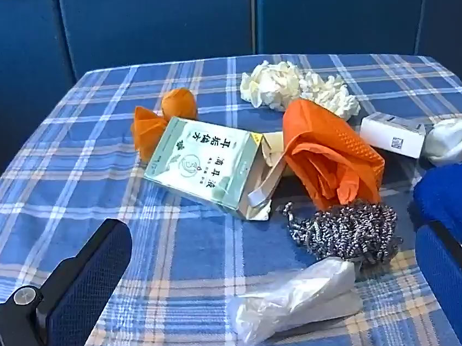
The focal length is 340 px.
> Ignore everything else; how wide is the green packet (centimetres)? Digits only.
5.8
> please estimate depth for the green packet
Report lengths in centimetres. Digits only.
23.2
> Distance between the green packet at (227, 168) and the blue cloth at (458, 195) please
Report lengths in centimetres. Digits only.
16.6
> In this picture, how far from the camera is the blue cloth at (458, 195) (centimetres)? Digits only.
21.1
